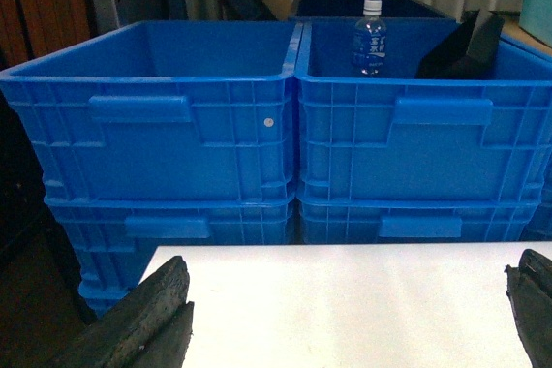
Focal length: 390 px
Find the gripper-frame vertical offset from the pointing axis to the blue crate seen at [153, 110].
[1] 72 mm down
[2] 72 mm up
1
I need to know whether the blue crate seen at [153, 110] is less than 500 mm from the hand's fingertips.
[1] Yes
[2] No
1
